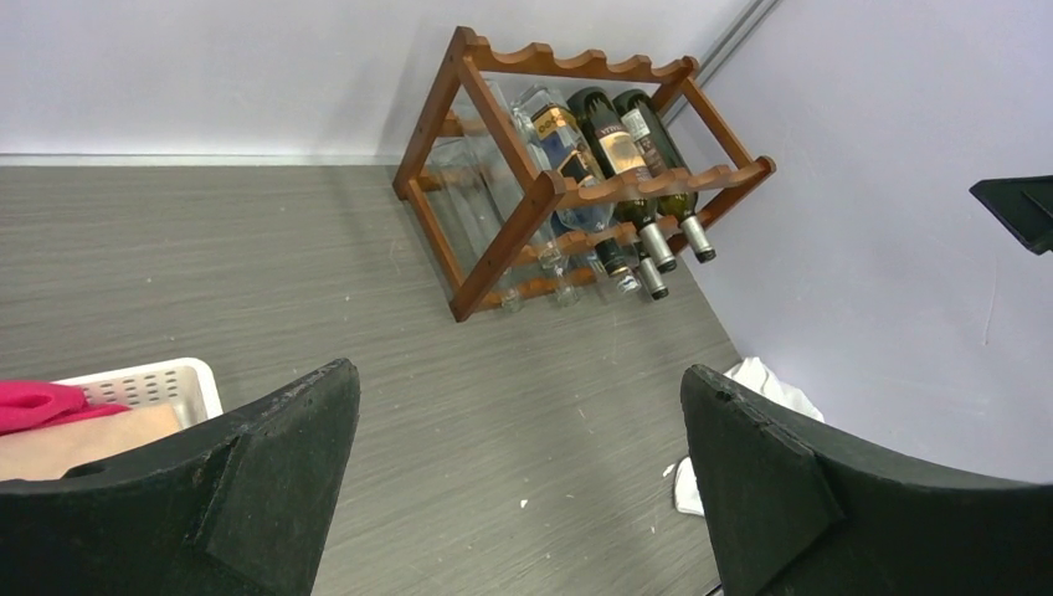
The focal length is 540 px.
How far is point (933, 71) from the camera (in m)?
0.703
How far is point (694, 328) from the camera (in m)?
0.924
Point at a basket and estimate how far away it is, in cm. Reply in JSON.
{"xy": [176, 381], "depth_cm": 46.4}
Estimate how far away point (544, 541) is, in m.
0.611
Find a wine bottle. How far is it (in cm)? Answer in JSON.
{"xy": [546, 245], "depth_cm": 63.8}
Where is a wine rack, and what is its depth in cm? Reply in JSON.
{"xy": [554, 193], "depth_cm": 51.8}
